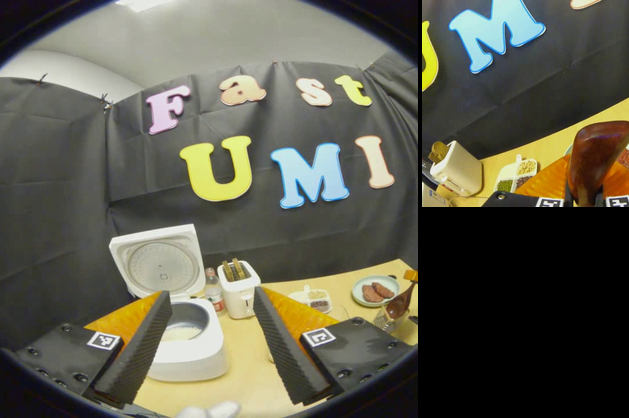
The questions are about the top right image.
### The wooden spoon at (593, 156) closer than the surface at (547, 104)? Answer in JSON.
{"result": true}

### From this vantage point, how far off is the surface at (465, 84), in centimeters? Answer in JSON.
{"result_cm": 66.1}

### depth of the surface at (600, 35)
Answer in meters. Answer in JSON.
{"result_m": 0.477}

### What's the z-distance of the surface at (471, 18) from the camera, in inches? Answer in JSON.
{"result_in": 22.0}

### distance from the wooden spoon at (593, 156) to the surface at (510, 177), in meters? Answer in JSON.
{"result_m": 0.435}

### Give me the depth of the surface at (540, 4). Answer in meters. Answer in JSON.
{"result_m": 0.494}

